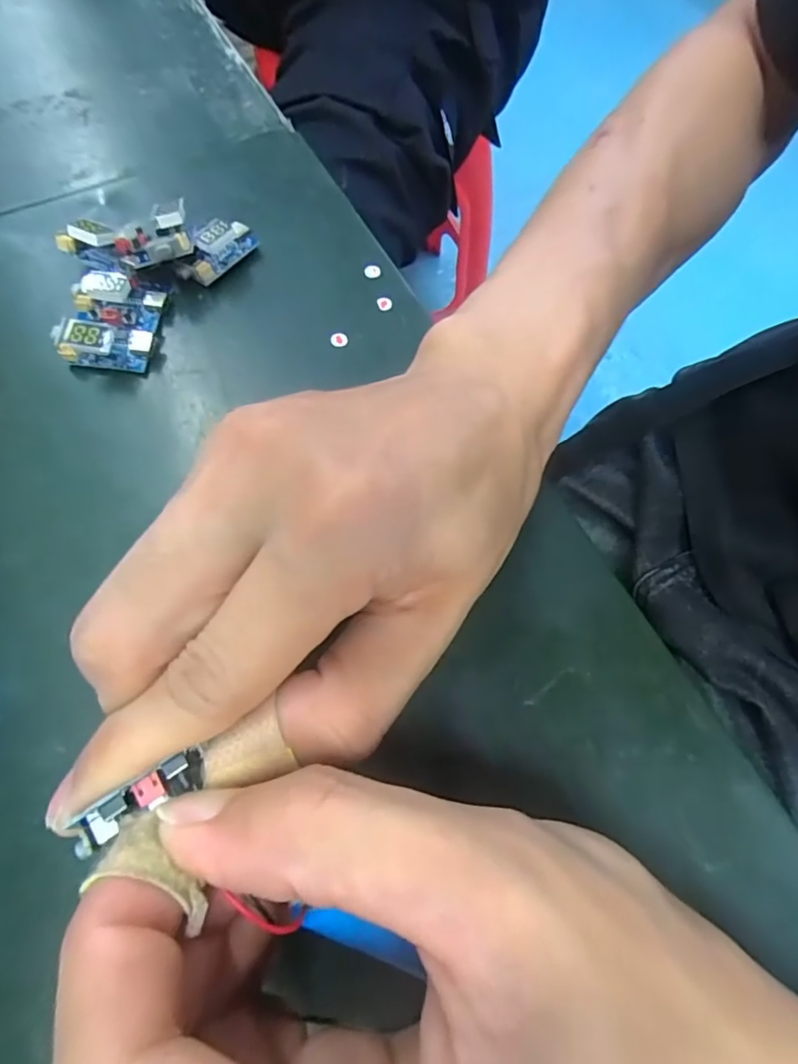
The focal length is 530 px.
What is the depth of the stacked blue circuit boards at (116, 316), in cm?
18.9
